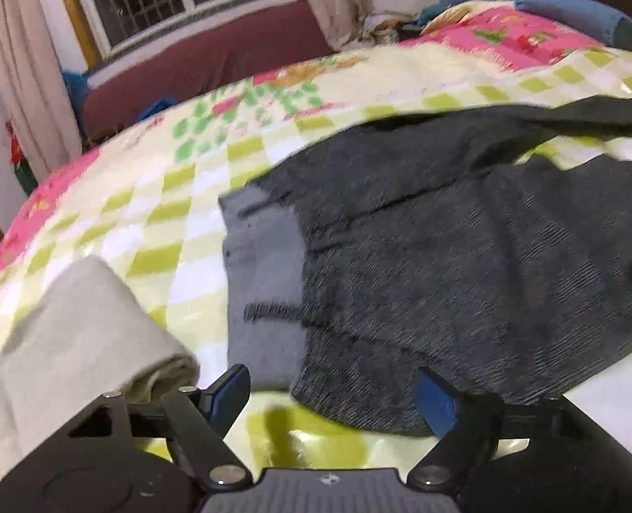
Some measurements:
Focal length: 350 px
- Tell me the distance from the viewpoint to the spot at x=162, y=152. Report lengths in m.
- about 0.651 meters
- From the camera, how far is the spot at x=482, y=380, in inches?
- about 6.8 inches
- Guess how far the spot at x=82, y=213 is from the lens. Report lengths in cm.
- about 50.7 centimeters
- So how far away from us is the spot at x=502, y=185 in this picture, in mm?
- about 299 millimeters
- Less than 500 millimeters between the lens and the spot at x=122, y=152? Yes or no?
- no
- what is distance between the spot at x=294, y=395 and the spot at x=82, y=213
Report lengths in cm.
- about 53.6 centimeters
